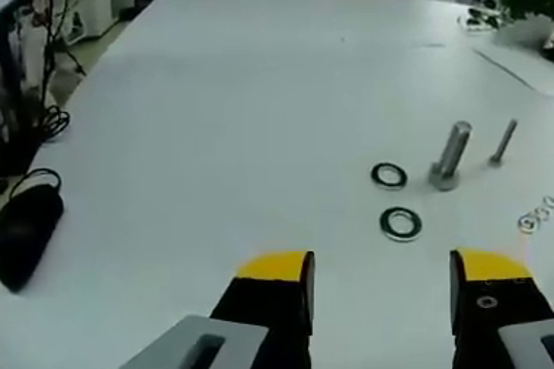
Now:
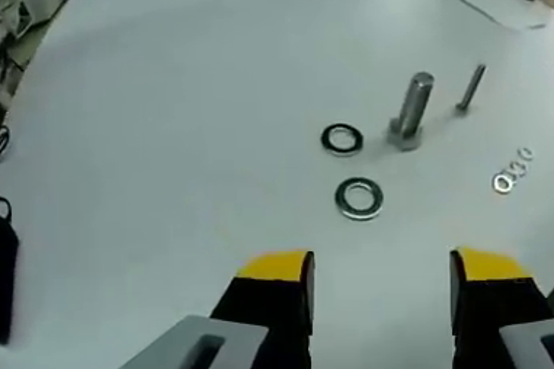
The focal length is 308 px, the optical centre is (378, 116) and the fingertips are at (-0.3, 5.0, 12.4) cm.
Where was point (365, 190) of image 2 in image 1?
[406, 218]
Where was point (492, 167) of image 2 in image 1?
[519, 211]
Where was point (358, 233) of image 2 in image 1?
[398, 252]
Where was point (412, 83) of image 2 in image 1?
[453, 130]
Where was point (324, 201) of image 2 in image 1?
[370, 224]
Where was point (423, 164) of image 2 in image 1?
[459, 203]
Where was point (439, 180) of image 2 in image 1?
[472, 217]
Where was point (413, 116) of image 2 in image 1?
[452, 159]
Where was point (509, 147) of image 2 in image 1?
[536, 195]
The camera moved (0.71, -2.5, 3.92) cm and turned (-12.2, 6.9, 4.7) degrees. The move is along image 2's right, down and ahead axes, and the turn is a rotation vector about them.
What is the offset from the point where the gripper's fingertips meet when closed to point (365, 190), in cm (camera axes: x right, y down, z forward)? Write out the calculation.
Match in image 1: (406, 218)
Lens distortion: too large to triangulate
Depth ≈ 23.2 cm
Right of the camera = (x - centre x) * depth / focal length = (365 - 378) * 23.2 / 308 = -1.0 cm
Down from the camera = (y - centre y) * depth / focal length = (190 - 116) * 23.2 / 308 = 5.6 cm
From the fingertips = (right, down, depth) - fingertips = (-1.0, 5.6, 23.2) - (-0.3, 5.0, 12.4) = (-0.7, 0.6, 10.8) cm
Would the fingertips close on that exact spot? no
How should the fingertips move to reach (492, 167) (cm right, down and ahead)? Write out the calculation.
Match in image 1: (519, 211)
Lens distortion: too large to triangulate
Depth ≈ 27.4 cm
Right of the camera ≈ 10.8 cm
Down from the camera ≈ 4.8 cm
From the fingertips = (right, down, depth) - fingertips = (10.8, 4.8, 27.4) - (-0.3, 5.0, 12.4) = (11.1, -0.2, 15.0) cm
Would the fingertips close on that exact spot? no
